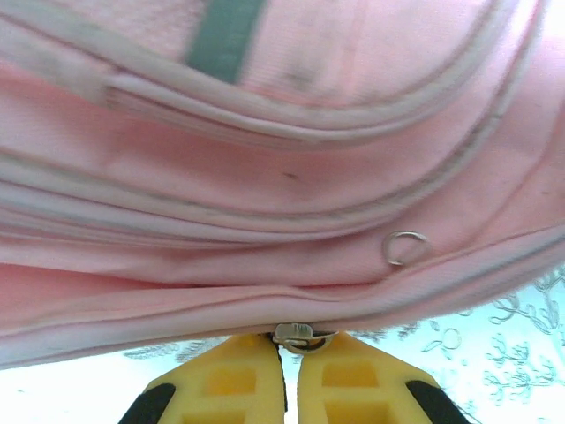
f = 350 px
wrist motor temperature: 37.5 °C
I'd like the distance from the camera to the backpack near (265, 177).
Approximately 70 mm.
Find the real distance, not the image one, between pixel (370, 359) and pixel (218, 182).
~48 mm
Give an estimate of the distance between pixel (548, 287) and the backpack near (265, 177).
Estimated: 163 mm.
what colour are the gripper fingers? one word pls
Yellow
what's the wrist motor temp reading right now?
The wrist motor temperature reads 37.5 °C.
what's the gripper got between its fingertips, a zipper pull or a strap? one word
Zipper
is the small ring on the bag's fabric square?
No, it's round.
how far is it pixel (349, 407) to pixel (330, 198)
It comes to 39 mm.
